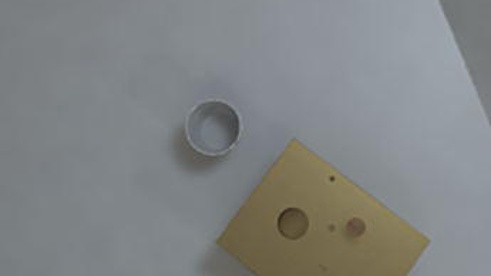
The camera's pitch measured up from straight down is 8°.
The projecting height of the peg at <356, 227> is 0.012 m.
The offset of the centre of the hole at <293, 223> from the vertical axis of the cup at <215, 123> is 0.128 m.
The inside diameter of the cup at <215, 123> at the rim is 0.055 m.
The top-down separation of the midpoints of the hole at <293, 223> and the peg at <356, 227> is 0.062 m.
